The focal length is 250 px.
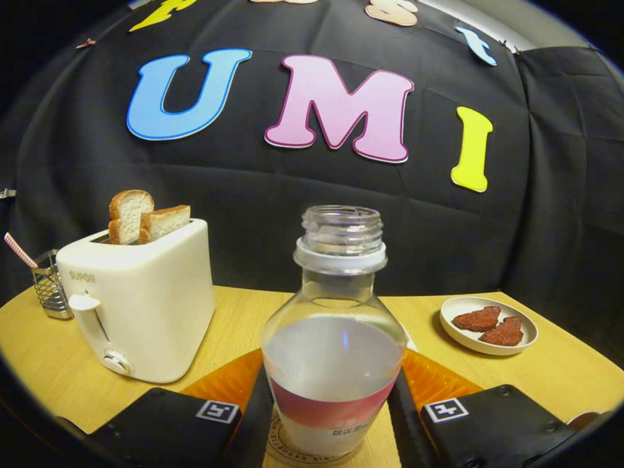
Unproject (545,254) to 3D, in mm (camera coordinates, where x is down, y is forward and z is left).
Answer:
(76, 622, -878)

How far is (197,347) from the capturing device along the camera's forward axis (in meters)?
0.257

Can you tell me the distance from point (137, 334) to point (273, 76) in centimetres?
62.7

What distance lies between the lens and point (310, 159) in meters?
0.534

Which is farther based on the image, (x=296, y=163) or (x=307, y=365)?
(x=296, y=163)

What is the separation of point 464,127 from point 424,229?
396mm

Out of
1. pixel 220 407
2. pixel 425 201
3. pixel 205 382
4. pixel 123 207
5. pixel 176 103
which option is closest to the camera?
pixel 220 407

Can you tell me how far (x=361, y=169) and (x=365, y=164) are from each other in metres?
0.016

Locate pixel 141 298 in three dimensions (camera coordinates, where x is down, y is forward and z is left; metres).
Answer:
(0.058, 0.164, 0.143)

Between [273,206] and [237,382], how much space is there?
0.477 metres

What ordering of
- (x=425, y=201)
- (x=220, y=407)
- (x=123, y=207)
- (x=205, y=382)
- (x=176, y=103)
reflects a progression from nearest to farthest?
(x=220, y=407)
(x=205, y=382)
(x=123, y=207)
(x=176, y=103)
(x=425, y=201)

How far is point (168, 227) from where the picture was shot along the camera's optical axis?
0.261 meters

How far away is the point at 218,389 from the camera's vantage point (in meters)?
0.082

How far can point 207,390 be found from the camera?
0.081 metres

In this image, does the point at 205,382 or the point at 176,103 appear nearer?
the point at 205,382

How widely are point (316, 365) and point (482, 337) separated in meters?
0.378

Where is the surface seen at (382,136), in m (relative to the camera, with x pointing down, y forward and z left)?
(-0.276, 0.549, -0.166)

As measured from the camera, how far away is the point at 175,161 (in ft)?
1.590

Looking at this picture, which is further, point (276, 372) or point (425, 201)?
point (425, 201)

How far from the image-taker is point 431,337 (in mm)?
334

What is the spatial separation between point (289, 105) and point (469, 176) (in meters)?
0.553

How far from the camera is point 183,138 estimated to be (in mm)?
477

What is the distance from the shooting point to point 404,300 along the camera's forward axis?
480mm
